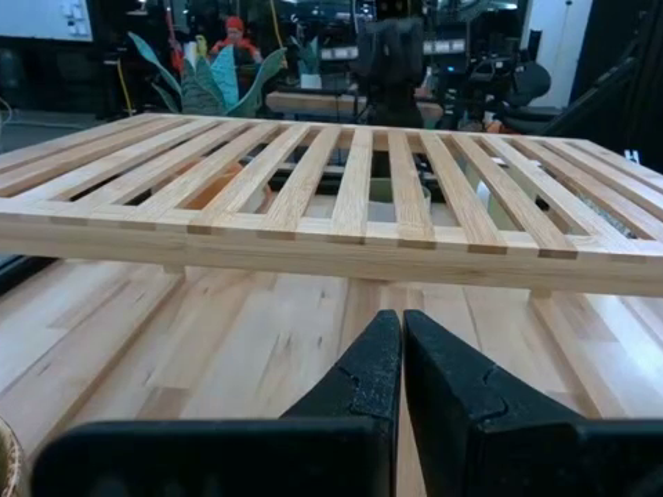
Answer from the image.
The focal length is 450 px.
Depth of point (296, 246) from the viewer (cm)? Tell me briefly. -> Close to 17.5 centimetres.
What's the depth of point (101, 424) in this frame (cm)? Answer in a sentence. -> It's roughly 3.7 centimetres from the lens.
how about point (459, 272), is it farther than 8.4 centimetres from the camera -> yep
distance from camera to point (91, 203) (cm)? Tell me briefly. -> Looks like 19.4 centimetres.
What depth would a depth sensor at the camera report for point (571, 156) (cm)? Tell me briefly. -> Estimated at 31.9 centimetres.
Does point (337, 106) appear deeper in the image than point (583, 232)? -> yep
